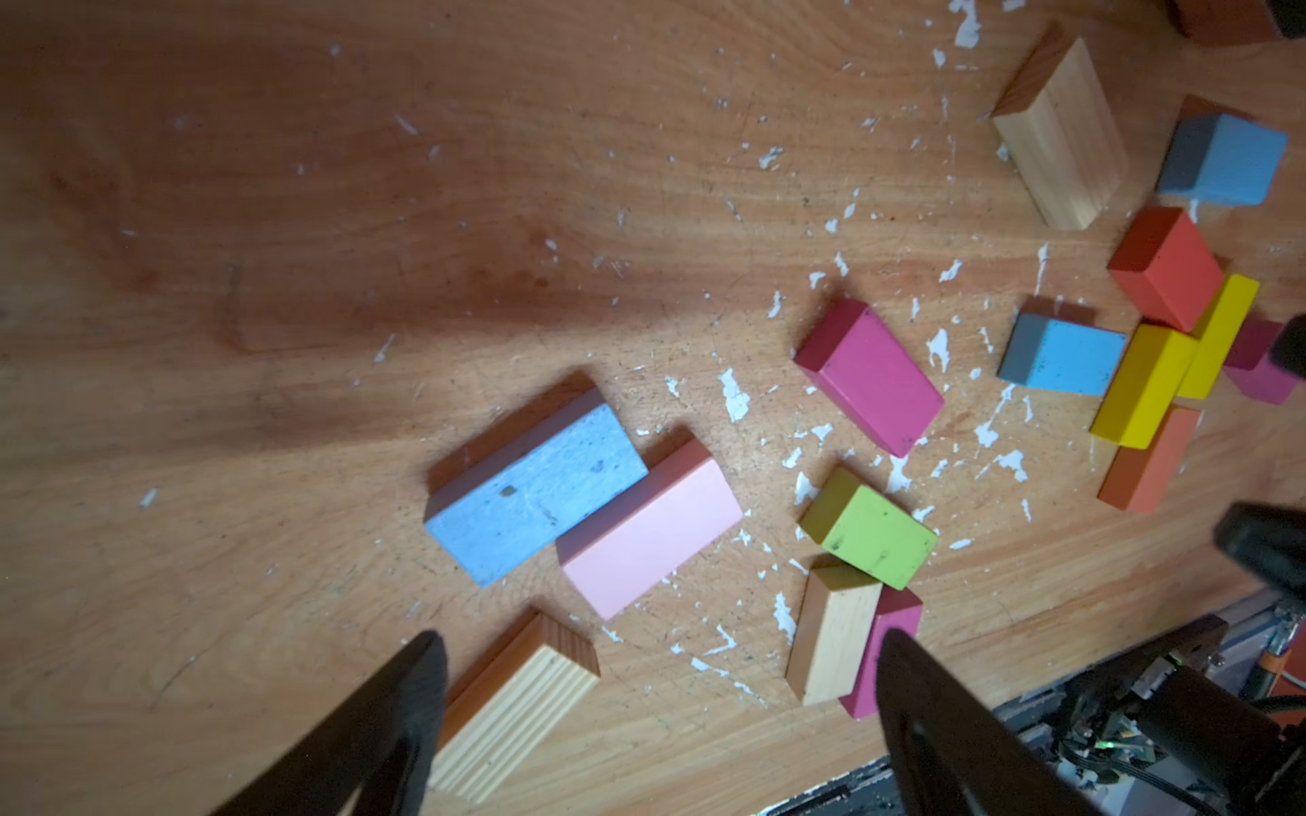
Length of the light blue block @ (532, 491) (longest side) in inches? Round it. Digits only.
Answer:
2
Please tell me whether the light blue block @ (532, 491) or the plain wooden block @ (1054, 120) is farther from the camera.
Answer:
plain wooden block
